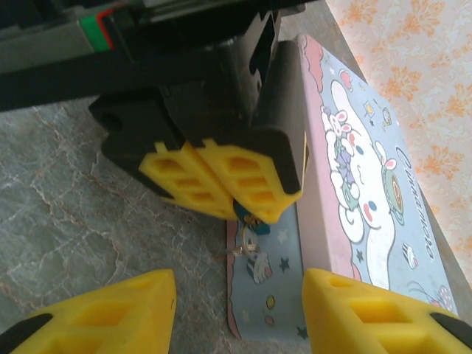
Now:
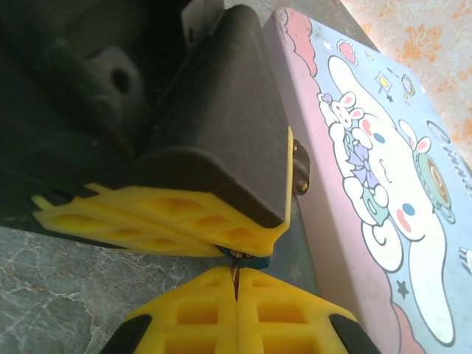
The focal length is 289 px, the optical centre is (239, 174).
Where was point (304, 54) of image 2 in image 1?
[315, 74]
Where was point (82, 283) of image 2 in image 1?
[112, 226]
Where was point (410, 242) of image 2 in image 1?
[370, 228]
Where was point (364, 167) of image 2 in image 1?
[346, 167]
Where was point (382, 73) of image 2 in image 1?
[369, 102]
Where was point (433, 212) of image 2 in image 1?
[389, 213]
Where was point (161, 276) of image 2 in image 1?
[172, 233]
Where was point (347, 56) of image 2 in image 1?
[345, 83]
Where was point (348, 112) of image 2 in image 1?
[340, 125]
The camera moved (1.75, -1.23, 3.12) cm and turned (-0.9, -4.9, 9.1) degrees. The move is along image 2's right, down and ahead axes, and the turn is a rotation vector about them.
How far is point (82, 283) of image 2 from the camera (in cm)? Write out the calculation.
In image 1: (112, 226)
Lens distortion: small
Corrected for the turn = (112, 226) rotated by (0.9, 4.9, -9.1) degrees = (150, 237)
Parallax in x = 150 - 82 = 68 px
Pixels from centre = 150 - 239 = -89 px
Depth = (focal length × move right - pixels from centre × move ahead) / parallax = (289 × 1.75 - (-89) × 3.12) / 68 = (505.75 - (-277.68)) / 68 = 783.43 / 68 = 11.5 cm
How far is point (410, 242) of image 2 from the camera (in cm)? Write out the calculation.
In image 1: (370, 228)
Lens distortion: small
Corrected for the turn = (370, 228) rotated by (0.9, 4.9, -9.1) degrees = (408, 201)
Parallax in y = 201 - 242 = -41 px
Pixels from centre = 201 - 174 = 27 px
Depth = (focal length × move down - pixels from centre × move ahead) / parallax = (289 × (-1.23) - 27 × 3.12) / (-41) = (-355.47 - 84.24) / (-41) = -439.71 / (-41) = 10.7 cm
